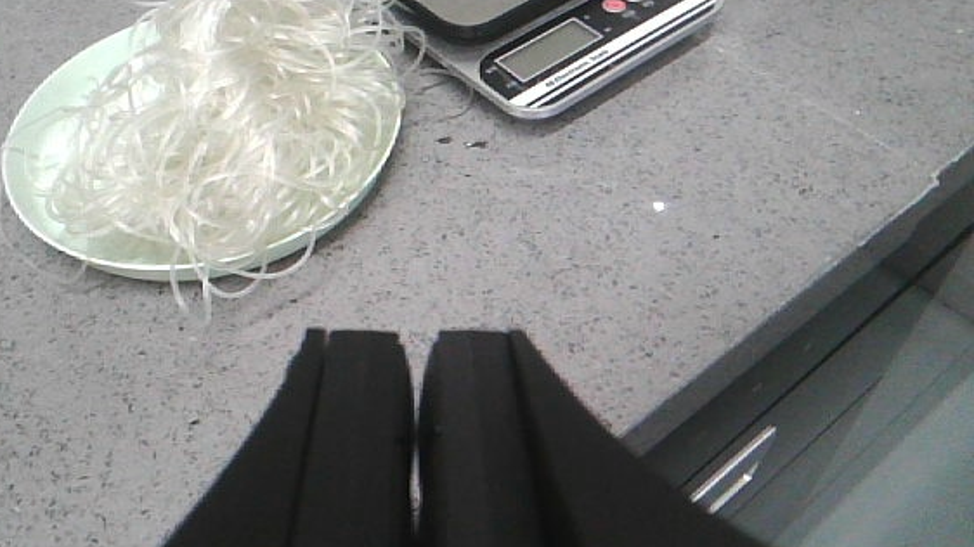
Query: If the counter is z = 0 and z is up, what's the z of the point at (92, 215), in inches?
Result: Its height is 1.3 inches.
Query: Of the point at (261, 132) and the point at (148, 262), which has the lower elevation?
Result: It's the point at (148, 262).
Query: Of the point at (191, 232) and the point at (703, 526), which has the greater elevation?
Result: It's the point at (703, 526).
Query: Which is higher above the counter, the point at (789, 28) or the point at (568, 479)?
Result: The point at (568, 479) is higher.
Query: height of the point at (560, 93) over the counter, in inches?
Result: Its height is 0.8 inches.
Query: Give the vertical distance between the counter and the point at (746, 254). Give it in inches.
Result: Its height is 0.0 inches.
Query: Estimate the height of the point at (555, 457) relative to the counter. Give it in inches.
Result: Its height is 8.0 inches.
